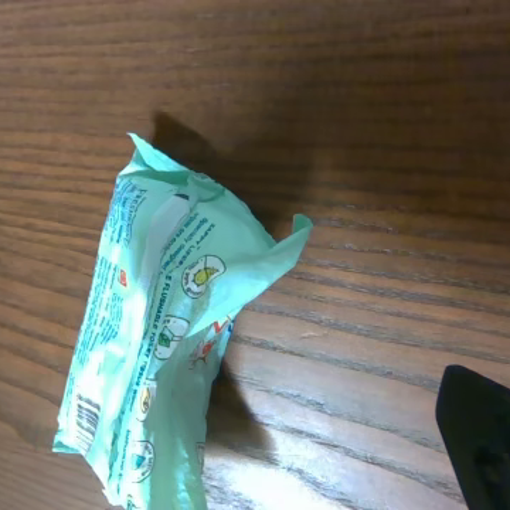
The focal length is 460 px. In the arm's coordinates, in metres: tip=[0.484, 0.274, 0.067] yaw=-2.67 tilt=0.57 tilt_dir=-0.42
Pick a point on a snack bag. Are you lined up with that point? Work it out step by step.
Snack bag: at (191, 259)
Spot straight below the gripper: (267, 354)
Gap right in the picture ≈ -0.012 m
Gap up in the picture ≈ 0.033 m
Picture right, in the arm's axes = (cos(yaw), sin(yaw)) = (cos(-2.67), sin(-2.67)) = (-0.891, -0.454)
Picture up, in the arm's axes = (-sin(yaw), cos(yaw)) = (0.454, -0.891)
Move = gap right × picture right + gap up × picture up = -0.012 × (-0.891, -0.454) + 0.033 × (0.454, -0.891) = (0.026, -0.024) m
Target = tip + move = (0.484, 0.274) + (0.026, -0.024) = (0.510, 0.250) m
Length of the move = √(0.026² + (-0.024)²) = 0.035 m
Lined up (within 0.02 m)? 0.035 ≥ 0.02, so no
